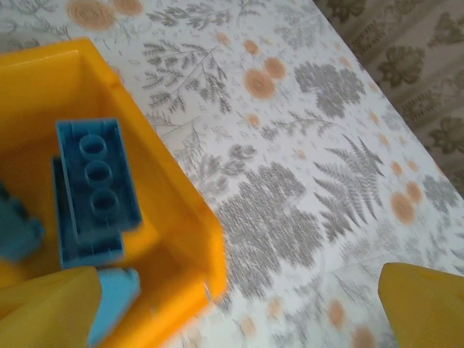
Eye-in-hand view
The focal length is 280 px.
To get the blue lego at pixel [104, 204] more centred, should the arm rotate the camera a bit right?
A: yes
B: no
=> B
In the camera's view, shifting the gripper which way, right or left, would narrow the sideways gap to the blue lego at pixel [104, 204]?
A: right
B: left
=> B
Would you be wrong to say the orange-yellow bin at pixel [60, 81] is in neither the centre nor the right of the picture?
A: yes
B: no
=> B
